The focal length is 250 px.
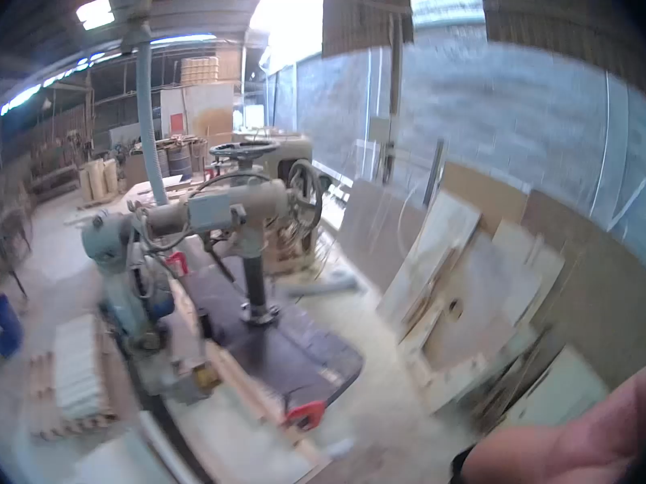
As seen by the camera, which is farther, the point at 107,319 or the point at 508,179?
the point at 508,179

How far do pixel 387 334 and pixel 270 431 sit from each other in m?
1.278

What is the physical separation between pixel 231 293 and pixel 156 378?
1.806ft

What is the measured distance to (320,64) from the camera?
3.948 metres

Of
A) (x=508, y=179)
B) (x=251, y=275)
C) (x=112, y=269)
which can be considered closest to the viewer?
(x=112, y=269)

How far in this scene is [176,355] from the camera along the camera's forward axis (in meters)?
0.530

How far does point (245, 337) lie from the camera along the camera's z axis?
79.7cm

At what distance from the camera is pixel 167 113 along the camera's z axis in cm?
353.5

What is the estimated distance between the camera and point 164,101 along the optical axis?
11.101 feet

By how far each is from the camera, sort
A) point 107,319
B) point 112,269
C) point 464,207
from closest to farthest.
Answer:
point 112,269
point 107,319
point 464,207

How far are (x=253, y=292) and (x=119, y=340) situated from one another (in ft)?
1.654

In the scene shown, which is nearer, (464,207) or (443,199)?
(464,207)

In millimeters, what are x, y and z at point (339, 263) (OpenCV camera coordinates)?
(153, 207, 2386)

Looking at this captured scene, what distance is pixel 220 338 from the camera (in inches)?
29.75

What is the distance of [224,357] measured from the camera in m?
0.674

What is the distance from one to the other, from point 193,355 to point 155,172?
1.242 metres

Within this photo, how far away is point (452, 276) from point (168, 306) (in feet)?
4.778

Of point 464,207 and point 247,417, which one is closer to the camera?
point 247,417

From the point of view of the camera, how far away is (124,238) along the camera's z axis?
1.408 ft

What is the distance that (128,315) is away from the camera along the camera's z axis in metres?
0.450

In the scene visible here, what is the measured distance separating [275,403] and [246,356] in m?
0.205

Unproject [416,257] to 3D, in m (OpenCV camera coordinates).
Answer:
(0.640, 0.107, 1.625)

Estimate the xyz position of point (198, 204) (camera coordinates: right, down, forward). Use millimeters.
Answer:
(-252, -79, 458)
